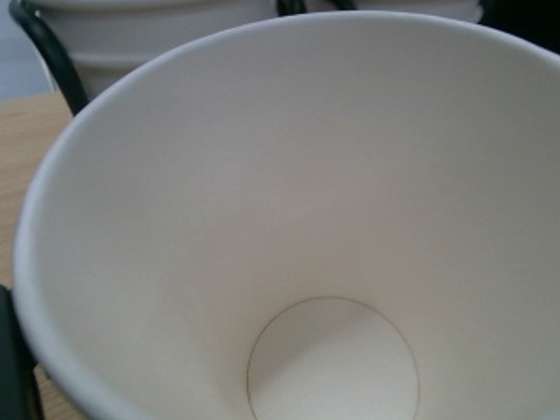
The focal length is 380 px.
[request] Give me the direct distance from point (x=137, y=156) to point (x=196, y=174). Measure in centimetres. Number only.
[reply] 1.6
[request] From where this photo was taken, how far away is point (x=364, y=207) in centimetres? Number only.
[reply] 10.9
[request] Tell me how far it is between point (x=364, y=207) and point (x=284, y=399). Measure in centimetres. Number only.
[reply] 6.6
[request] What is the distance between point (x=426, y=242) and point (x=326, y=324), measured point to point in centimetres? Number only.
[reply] 5.0
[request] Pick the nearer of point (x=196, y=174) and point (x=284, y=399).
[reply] point (x=196, y=174)
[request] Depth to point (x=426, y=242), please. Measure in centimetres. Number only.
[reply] 10.3
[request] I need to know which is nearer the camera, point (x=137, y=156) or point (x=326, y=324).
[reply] point (x=137, y=156)
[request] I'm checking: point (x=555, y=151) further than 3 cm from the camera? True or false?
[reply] True.
